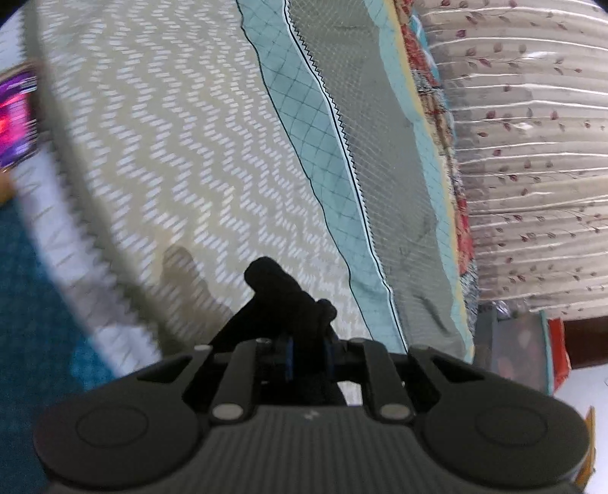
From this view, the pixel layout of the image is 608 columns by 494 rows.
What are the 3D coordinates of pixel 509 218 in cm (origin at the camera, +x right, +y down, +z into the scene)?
(91.9, -20.3, 107.9)

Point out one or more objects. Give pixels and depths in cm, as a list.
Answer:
- floral curtain (532, 151): 85.0 cm
- beige zigzag bedspread (171, 151): 20.3 cm

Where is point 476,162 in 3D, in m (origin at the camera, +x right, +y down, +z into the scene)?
(0.715, -0.429, 1.027)

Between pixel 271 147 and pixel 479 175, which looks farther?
pixel 479 175

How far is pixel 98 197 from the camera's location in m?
0.15

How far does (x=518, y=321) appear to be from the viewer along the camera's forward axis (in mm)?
1215

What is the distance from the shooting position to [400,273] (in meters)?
0.55

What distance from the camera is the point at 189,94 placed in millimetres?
218

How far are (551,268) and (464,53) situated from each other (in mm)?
1107

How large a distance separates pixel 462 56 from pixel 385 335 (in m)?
1.05

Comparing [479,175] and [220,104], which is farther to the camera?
[479,175]

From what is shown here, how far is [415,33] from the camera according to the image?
700mm

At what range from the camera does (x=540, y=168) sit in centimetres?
86.9

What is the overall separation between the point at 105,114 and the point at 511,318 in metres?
1.73

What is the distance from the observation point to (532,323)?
45.22 inches

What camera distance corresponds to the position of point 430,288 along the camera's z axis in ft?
2.06

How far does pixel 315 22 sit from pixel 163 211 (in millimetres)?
387

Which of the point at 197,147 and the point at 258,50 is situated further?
the point at 258,50
